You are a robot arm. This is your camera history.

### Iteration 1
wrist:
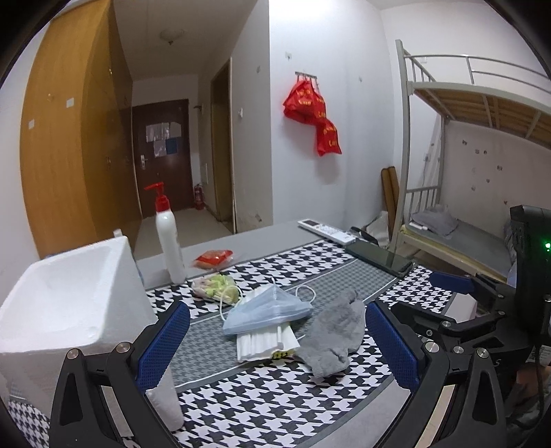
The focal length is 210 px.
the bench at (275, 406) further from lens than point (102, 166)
No

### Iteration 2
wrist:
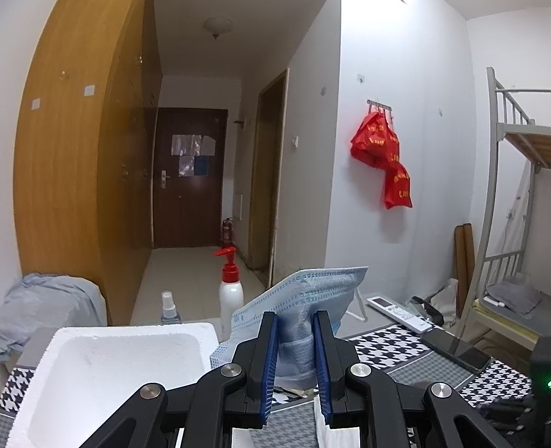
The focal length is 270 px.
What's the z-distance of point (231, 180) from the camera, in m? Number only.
3.94
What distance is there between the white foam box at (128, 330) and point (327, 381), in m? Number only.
0.24
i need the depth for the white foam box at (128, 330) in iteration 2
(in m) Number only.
0.23
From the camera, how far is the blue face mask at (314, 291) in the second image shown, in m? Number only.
0.11
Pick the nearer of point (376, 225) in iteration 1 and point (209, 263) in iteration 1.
point (209, 263) in iteration 1
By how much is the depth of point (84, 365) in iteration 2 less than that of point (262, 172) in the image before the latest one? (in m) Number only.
1.35
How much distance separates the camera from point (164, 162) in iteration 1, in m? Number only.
3.18
